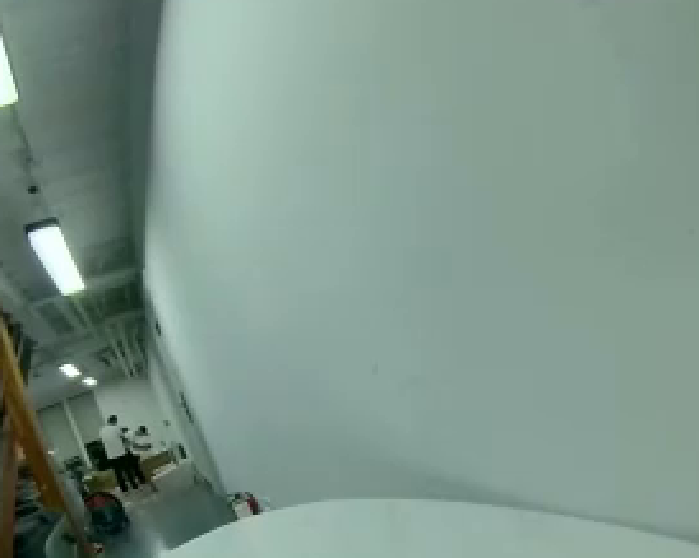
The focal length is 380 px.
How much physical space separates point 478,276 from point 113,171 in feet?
8.38

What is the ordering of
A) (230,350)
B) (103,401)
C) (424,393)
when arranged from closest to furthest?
(424,393) < (230,350) < (103,401)

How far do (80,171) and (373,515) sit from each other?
2533 mm

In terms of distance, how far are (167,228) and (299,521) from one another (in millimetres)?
1629

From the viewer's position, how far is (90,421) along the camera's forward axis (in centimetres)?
404.0

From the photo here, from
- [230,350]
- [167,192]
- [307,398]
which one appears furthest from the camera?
[167,192]

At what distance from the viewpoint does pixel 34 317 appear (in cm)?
307.8

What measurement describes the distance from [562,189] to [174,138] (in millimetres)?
1320

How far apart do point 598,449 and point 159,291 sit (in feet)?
9.05

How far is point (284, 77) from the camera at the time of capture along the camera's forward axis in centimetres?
68.6

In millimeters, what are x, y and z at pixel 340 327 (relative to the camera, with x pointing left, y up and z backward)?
(16, -89, -728)

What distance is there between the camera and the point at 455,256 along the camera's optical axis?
47.7 centimetres

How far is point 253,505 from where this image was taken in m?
1.78

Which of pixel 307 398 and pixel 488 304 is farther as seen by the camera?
pixel 307 398

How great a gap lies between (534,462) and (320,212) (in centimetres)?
51.4

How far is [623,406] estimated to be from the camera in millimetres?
324

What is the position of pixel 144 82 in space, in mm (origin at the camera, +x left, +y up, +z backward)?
(798, 864, -1481)

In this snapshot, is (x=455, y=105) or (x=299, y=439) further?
(x=299, y=439)

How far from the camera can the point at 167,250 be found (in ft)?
6.43

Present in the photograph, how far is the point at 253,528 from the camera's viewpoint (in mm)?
604

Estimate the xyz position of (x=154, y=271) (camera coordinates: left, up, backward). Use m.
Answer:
(1.337, 0.108, -2.525)

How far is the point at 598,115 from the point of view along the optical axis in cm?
31.6

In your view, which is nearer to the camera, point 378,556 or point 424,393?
point 378,556
